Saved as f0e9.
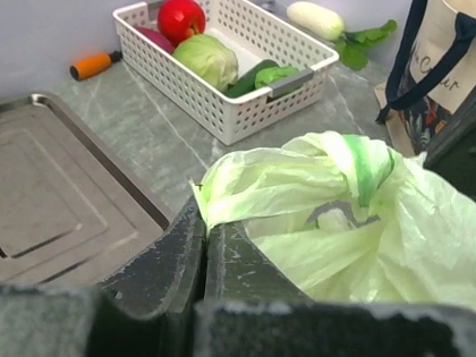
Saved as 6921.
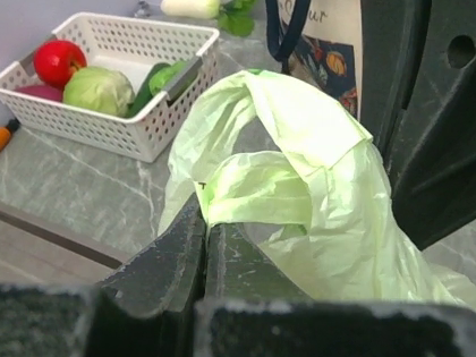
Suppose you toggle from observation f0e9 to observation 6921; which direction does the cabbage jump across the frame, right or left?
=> left
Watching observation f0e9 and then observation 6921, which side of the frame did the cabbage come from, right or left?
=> right
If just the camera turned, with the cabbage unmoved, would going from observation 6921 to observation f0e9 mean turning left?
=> yes
